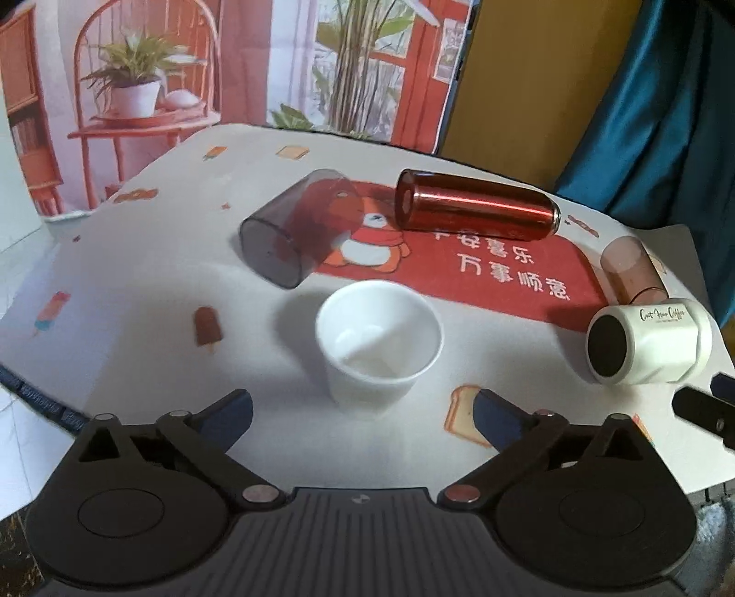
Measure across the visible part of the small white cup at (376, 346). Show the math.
Physical size ≈ 6.4 cm
Opposite edges: (328, 298), (413, 383)
Size in pixels = sqrt((413 - 328)^2 + (383 - 298)^2) = 120 px
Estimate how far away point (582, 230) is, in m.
0.445
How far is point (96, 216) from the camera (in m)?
0.305
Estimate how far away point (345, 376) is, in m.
0.165
